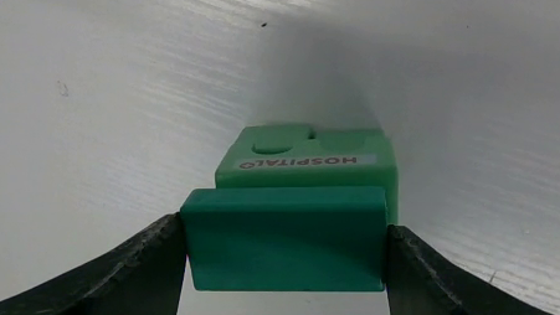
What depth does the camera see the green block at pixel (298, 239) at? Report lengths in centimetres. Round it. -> Estimated at 14 centimetres.
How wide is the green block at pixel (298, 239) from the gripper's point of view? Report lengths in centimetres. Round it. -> Close to 3 centimetres.
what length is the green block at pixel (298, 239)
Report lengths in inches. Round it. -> 2 inches or so.
